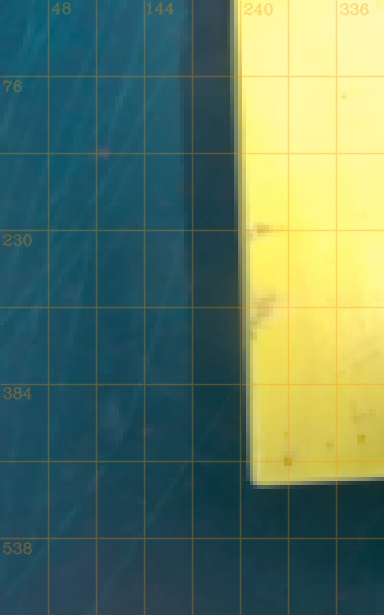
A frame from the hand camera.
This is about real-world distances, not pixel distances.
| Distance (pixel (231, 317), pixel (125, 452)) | 3.0 centimeters. |
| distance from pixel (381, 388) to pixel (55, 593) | 5.9 centimeters. |
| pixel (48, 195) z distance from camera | 9.7 centimeters. |
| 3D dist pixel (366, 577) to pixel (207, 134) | 8.8 centimeters. |
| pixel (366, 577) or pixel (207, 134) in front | Pixel (366, 577). |
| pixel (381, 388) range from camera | 7.2 centimeters. |
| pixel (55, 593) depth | 7.4 centimeters. |
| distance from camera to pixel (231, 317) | 8.9 centimeters. |
